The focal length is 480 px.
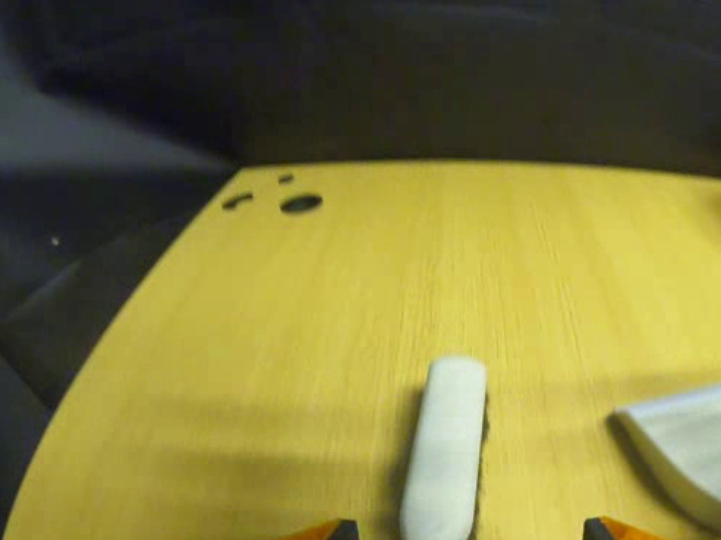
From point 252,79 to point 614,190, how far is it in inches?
20.48

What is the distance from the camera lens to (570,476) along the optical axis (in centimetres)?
23.9

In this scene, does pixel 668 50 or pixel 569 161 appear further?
pixel 569 161

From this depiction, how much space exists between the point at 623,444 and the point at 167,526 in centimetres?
31.2

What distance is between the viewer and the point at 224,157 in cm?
71.0

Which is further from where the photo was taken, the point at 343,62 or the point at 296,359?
the point at 343,62

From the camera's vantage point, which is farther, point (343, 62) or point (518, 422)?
point (343, 62)

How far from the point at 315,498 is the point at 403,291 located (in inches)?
8.94

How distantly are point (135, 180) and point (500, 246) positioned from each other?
59.6 cm

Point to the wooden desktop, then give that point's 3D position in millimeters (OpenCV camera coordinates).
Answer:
(349, 283), at (-11, 14, 453)

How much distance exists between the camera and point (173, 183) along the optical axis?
2.406ft

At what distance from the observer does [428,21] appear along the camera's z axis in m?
0.481

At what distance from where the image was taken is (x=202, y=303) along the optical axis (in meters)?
0.466

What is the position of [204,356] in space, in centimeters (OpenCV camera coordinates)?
(-14.1, 8.2, 39.4)

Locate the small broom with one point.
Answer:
(444,473)

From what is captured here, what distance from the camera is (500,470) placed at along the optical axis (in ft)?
0.836

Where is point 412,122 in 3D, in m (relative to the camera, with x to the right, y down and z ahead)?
(0.064, -0.235, 0.623)

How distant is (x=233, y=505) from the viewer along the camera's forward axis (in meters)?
0.261

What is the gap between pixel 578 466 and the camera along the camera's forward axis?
0.798 feet
